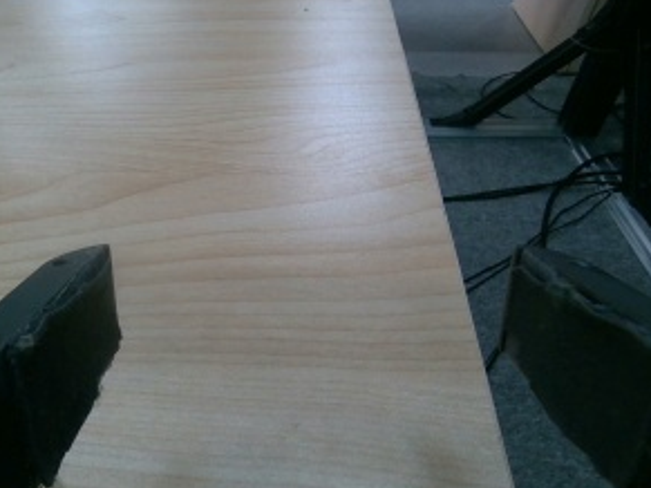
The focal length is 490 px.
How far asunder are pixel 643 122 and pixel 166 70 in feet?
3.99

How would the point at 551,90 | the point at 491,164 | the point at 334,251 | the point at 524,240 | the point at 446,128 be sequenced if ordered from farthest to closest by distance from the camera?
the point at 551,90
the point at 446,128
the point at 491,164
the point at 524,240
the point at 334,251

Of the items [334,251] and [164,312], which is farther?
[334,251]

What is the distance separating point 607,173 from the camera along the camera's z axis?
4.106 ft

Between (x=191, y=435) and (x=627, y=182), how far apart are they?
1294mm

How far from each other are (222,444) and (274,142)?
12.8 cm

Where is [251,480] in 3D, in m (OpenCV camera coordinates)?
(-0.017, 0.055, 0.112)

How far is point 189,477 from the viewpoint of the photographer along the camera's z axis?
0.11 metres

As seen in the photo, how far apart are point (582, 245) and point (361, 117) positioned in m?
1.06

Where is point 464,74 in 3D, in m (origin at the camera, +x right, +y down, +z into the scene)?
(0.431, -0.533, 1.589)

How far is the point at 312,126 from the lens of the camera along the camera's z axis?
21.5 centimetres

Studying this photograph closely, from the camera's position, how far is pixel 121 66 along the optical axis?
252 millimetres

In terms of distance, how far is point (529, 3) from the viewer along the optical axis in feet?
5.98

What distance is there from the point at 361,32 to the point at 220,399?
232 mm

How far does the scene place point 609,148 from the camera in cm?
133.1

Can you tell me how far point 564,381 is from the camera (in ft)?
0.27

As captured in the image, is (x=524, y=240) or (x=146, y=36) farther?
(x=524, y=240)

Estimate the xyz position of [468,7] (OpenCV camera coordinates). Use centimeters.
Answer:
(55.3, -92.5, 197.0)

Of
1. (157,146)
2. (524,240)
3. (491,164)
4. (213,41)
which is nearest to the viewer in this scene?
(157,146)

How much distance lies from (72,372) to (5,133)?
7.25 inches

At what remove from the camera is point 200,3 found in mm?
314

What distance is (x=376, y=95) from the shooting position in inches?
9.25

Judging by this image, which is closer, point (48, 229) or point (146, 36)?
point (48, 229)
